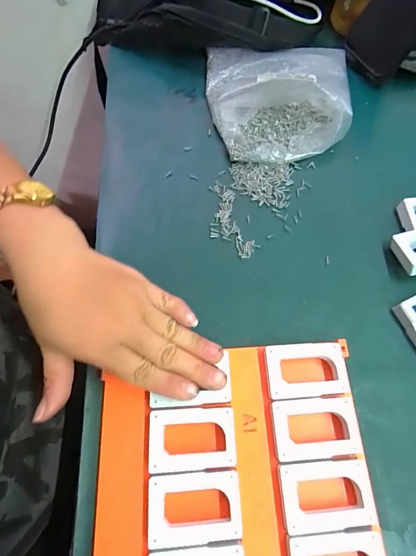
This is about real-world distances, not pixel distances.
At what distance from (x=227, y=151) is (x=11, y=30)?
0.567 meters

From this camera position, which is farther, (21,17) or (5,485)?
(21,17)

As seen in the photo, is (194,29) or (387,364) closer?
(387,364)

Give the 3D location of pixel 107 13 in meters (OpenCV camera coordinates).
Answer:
(-0.128, -0.341, 0.431)

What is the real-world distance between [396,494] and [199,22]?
18.79 inches

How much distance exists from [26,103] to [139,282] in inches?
28.11

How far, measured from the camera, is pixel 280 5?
40.1 cm

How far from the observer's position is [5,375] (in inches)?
10.97

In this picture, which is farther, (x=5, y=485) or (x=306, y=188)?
(x=306, y=188)

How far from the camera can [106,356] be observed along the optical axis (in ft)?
0.792

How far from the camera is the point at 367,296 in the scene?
0.311 m

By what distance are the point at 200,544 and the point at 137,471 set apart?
2.53 inches

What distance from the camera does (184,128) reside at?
37.8cm

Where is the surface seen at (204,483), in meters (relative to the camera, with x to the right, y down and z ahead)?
(-0.001, 0.136, 0.241)

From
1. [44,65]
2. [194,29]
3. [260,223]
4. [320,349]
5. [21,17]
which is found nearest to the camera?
[320,349]

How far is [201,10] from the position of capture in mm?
364

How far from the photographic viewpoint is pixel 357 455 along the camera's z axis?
245 millimetres

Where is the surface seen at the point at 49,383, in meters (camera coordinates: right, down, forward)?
(-0.109, 0.072, 0.251)

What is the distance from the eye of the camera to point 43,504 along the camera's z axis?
317 mm

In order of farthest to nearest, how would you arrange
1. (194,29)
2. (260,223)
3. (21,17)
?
(21,17), (194,29), (260,223)

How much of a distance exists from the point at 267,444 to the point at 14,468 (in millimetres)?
197

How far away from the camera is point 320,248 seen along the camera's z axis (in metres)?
0.321
